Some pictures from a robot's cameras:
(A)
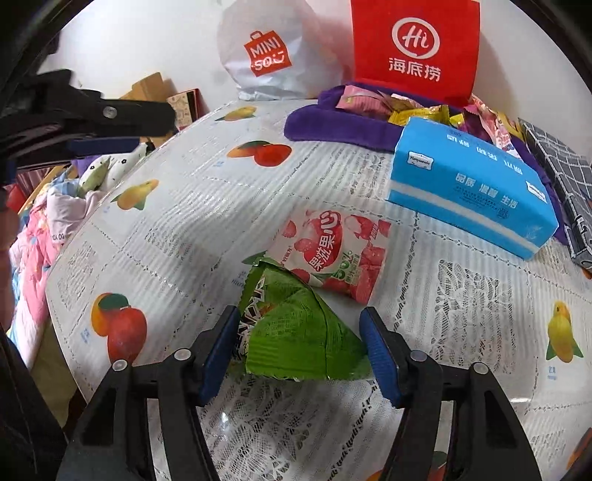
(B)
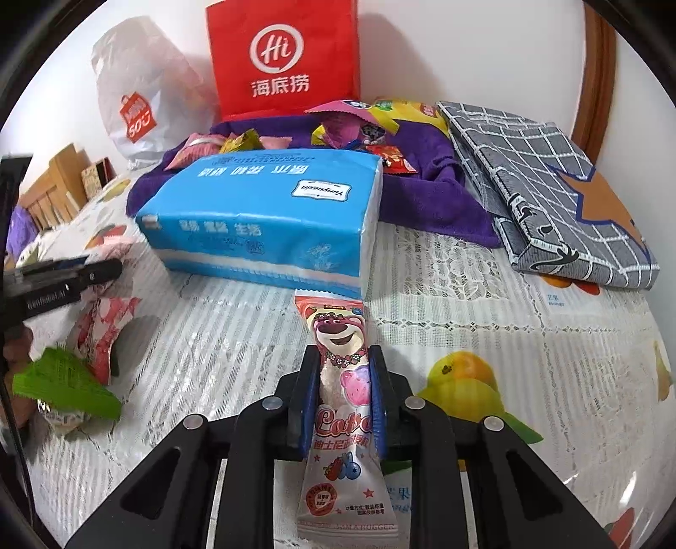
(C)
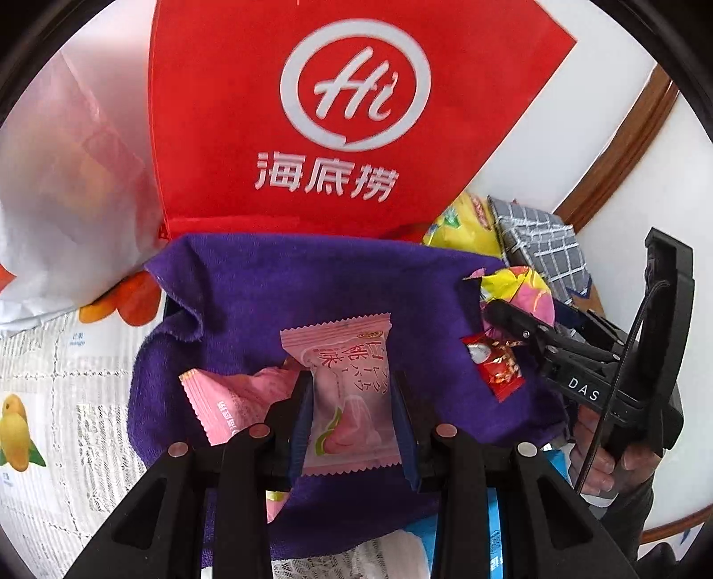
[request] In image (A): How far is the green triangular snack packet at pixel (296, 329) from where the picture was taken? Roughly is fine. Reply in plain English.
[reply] Looks like 89mm.
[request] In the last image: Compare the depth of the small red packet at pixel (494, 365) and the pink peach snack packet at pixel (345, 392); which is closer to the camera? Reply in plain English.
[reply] The pink peach snack packet, I think.
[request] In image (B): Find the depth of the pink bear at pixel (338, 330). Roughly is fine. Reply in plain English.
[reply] Its depth is about 120mm.
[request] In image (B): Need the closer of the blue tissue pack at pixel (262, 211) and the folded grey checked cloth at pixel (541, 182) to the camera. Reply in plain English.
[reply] The blue tissue pack, by the look of it.
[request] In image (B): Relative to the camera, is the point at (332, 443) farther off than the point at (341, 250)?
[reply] no
